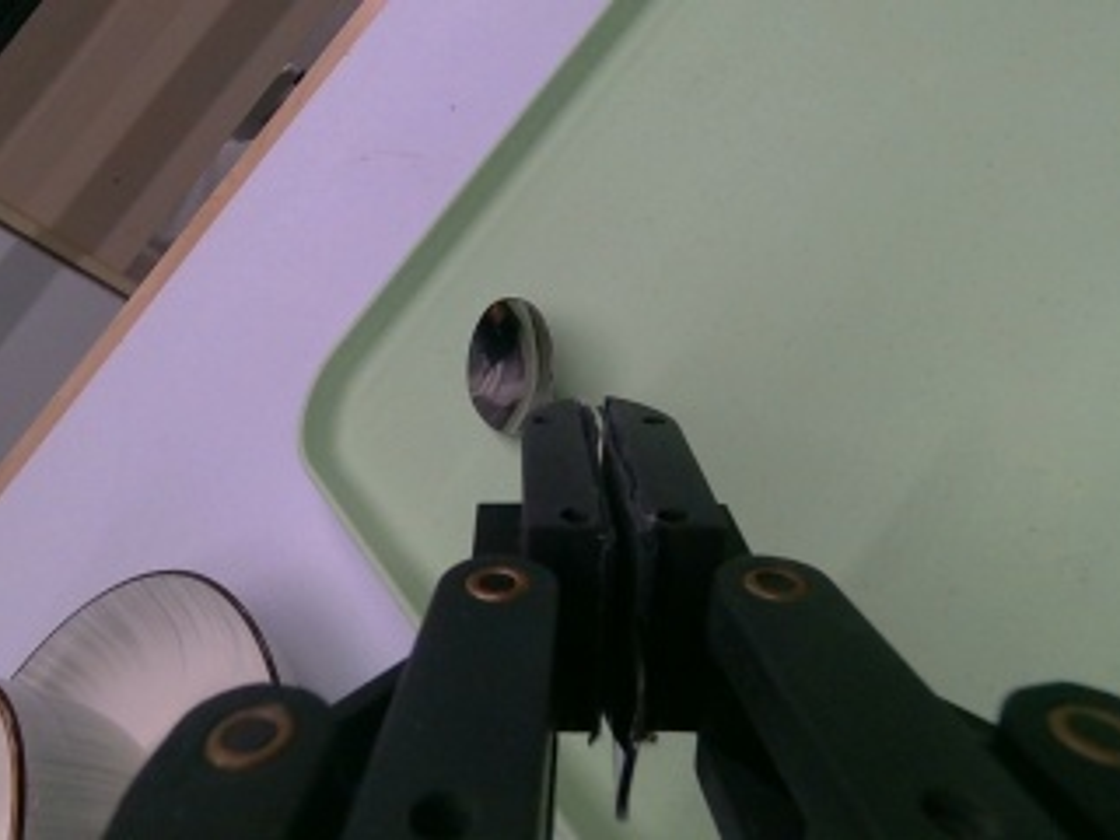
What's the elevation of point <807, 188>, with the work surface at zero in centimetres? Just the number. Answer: 0.0
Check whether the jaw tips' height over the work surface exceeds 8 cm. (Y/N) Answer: N.
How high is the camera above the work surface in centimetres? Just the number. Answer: 14.7
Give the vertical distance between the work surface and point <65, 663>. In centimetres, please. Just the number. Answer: 2.5
